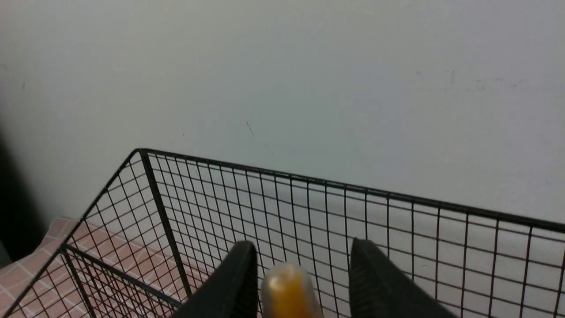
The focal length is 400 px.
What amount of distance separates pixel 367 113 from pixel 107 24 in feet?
1.079

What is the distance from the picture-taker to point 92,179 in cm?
65.3

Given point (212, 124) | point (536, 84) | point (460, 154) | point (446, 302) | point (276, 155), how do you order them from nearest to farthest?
point (536, 84) < point (460, 154) < point (446, 302) < point (276, 155) < point (212, 124)

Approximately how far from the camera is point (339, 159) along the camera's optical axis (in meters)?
0.353

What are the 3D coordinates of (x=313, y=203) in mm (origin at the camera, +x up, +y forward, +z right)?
(-36, 391, 22)

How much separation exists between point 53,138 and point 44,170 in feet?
0.364

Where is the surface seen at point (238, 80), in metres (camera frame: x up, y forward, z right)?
(0.082, 0.381, -0.050)

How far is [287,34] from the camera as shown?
0.329 m

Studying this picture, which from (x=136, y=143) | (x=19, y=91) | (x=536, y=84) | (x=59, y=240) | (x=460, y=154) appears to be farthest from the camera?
(x=59, y=240)

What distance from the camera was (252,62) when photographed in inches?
14.27

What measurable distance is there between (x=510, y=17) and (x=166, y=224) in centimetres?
32.8

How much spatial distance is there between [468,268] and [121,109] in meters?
0.437

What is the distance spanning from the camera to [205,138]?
0.446 meters

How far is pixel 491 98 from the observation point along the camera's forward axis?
0.264 metres

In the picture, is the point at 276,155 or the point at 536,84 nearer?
the point at 536,84

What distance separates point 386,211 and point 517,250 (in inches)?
3.97

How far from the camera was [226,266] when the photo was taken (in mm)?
98

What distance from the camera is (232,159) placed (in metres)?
0.435

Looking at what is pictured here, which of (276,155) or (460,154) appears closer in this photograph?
(460,154)

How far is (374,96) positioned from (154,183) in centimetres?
21.3

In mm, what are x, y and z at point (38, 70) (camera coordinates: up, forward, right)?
(144, 604, -380)

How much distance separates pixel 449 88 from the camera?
0.276 m

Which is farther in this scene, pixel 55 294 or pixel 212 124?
pixel 55 294
